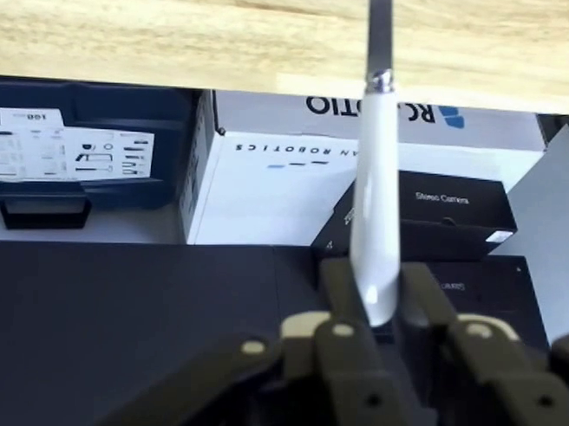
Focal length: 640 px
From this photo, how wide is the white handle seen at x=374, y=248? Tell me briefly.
Roughly 0.4 inches.
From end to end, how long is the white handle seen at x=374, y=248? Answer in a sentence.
I'd put the white handle seen at x=374, y=248 at 2.3 inches.
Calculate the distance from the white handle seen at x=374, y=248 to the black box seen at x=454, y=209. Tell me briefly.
About 26.1 inches.
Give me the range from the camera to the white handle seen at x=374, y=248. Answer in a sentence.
It's roughly 6.3 inches from the lens.
